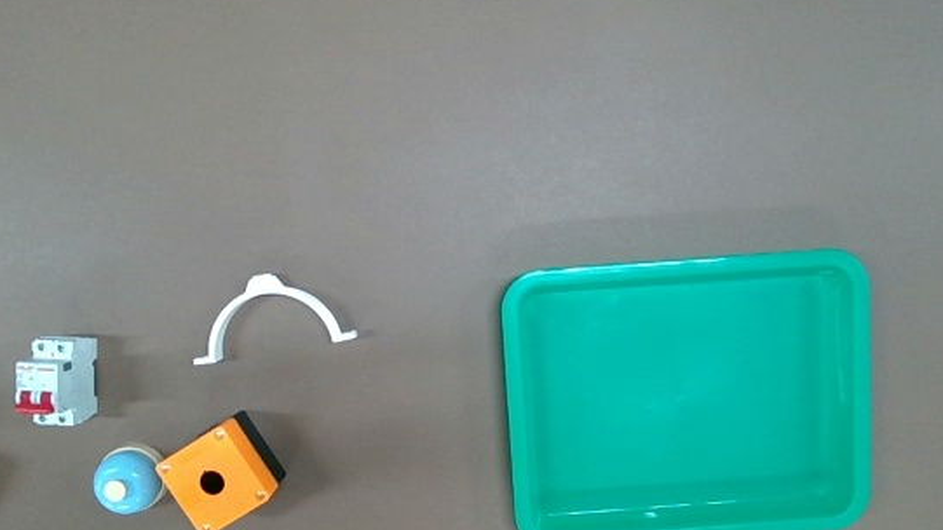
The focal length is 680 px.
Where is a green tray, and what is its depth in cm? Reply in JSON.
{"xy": [513, 410], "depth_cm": 61.7}
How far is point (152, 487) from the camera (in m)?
0.613
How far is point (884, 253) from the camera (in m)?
0.628
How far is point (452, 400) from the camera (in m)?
0.644
